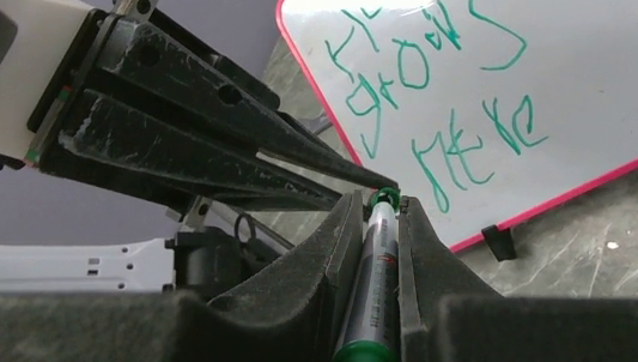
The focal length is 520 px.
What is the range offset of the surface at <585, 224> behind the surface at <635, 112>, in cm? 5.5
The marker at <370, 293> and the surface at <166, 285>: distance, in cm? 44.7
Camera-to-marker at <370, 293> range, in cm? 9.8
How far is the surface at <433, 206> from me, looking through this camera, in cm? 44.0
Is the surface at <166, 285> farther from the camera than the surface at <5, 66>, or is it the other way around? surface at <166, 285>
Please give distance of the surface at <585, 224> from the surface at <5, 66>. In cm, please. 37.5
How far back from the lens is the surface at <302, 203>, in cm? 23.5
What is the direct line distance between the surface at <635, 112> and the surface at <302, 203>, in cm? 25.0
